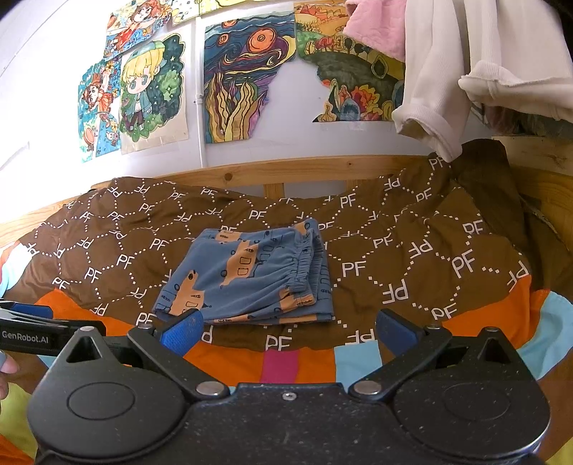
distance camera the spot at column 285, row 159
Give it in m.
Around 0.592 metres
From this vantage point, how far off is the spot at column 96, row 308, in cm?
Around 34.9 centimetres
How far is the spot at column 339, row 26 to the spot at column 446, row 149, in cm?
Around 47.3 centimetres
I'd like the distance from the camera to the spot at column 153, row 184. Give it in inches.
Around 22.6 inches
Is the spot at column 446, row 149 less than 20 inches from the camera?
Yes
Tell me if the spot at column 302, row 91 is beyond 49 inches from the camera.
No
